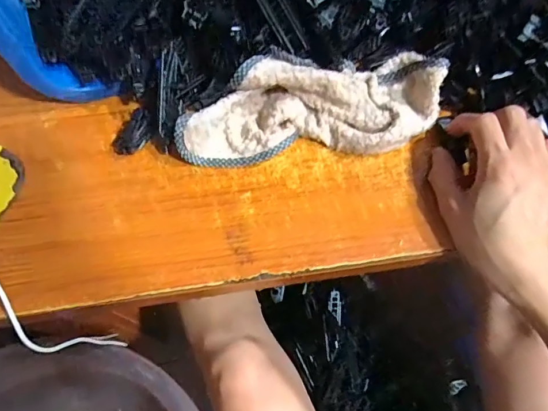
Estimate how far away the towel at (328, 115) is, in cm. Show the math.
Endpoints: (180, 116), (440, 91)
True span ≈ 20.2 cm
Span in pixels = √((440 − 180)² + (116 − 91)²) = 261 px
Focal length ≈ 440 px
Depth = focal length × true span ÷ span in pixels = 440 × 20.2 ÷ 261 = 34.1 cm
